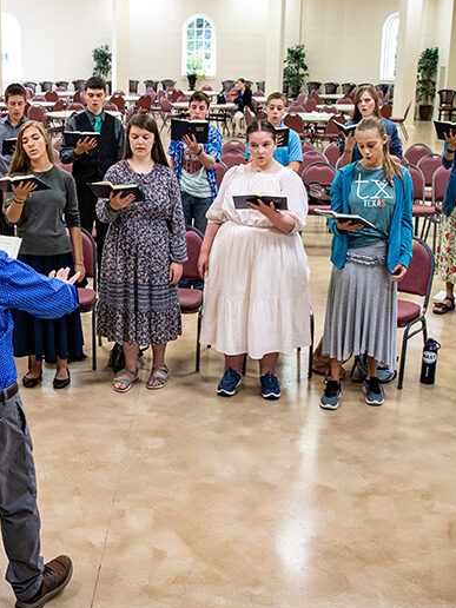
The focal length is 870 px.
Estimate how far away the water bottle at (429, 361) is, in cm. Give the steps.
Endpoints: (432, 338), (426, 384)
Actual span ~ 29.7 cm
Span in pixels = sqrt((432 - 426)**2 + (384 - 338)**2) = 46 px
Distance from the camera = focal length * actual span / span in pixels = 870 * 29.7 / 46 = 561.7 cm
